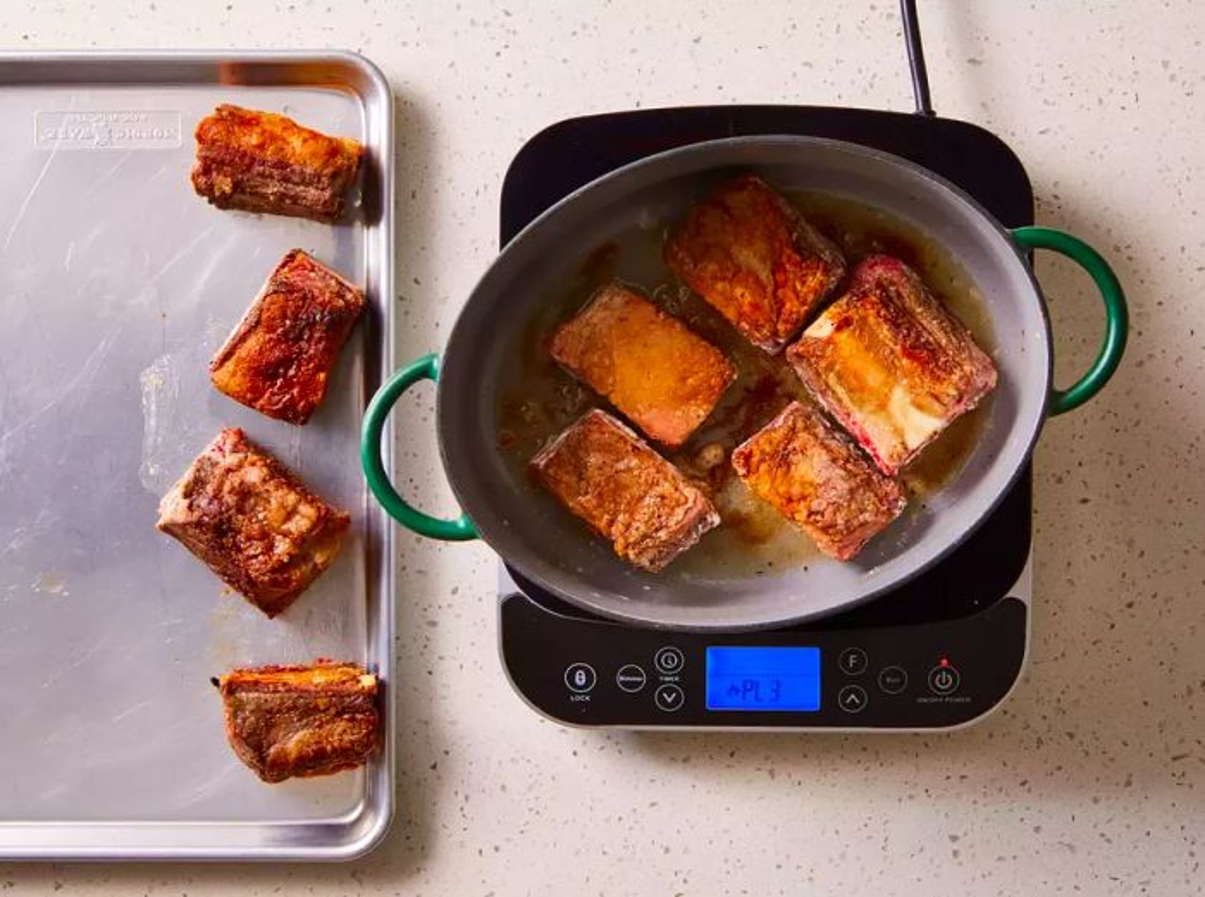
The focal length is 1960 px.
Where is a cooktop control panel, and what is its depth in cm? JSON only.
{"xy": [765, 670], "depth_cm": 108.9}
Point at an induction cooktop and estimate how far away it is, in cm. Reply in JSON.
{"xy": [835, 655], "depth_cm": 108.4}
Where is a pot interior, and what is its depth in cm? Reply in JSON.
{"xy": [630, 257], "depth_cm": 107.8}
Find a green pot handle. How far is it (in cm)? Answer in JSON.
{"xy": [1111, 312], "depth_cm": 99.3}
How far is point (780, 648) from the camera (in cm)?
108.7
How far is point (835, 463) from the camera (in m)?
1.048
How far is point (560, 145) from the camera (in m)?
1.066
